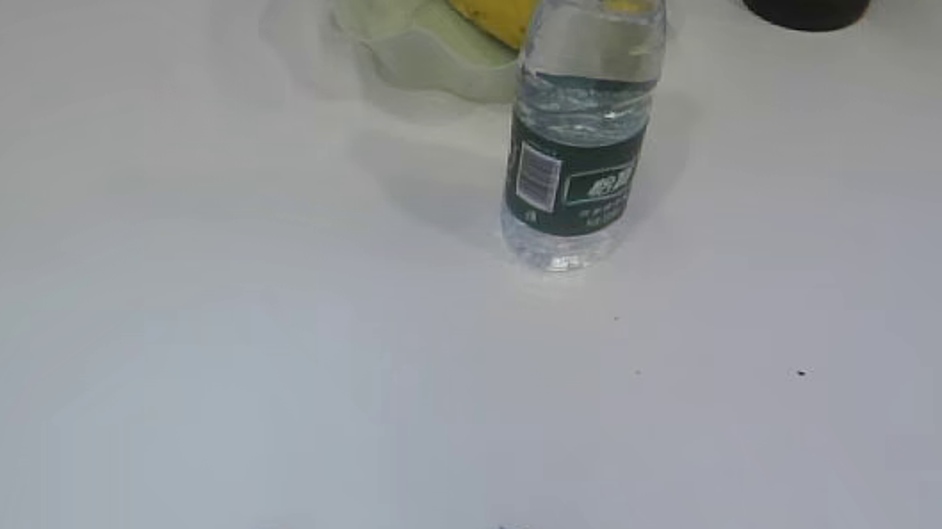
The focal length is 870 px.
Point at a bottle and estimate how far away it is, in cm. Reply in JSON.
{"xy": [595, 38], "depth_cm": 34.2}
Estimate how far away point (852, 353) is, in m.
0.408
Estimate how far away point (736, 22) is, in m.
0.561
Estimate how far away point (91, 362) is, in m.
0.417
